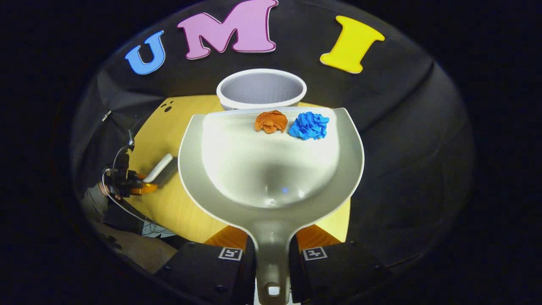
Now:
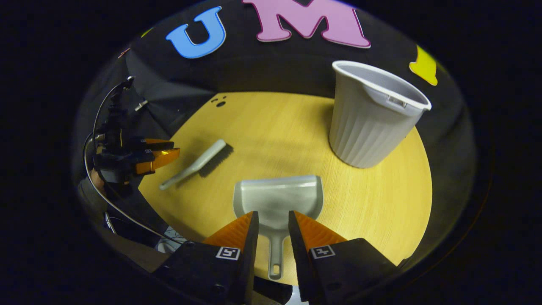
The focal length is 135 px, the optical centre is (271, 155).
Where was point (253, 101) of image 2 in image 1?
[190, 105]
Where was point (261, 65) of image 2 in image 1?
[193, 76]
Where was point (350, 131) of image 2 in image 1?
hidden
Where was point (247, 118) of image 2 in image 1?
[182, 122]
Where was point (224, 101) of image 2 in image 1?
[171, 105]
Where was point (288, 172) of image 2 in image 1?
hidden
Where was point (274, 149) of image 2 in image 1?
hidden
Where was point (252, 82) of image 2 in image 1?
[189, 89]
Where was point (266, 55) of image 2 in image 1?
[195, 68]
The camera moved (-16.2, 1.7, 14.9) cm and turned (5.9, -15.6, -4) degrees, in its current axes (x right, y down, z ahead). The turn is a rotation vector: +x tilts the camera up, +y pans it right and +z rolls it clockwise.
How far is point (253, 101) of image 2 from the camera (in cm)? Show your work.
Same point in image 1: (190, 105)
Lens distortion: too large to triangulate
Depth by eye ≈ 58.5 cm
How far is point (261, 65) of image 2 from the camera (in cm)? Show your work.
Same point in image 1: (193, 76)
Lens distortion: too large to triangulate
Depth by eye ≈ 43.1 cm
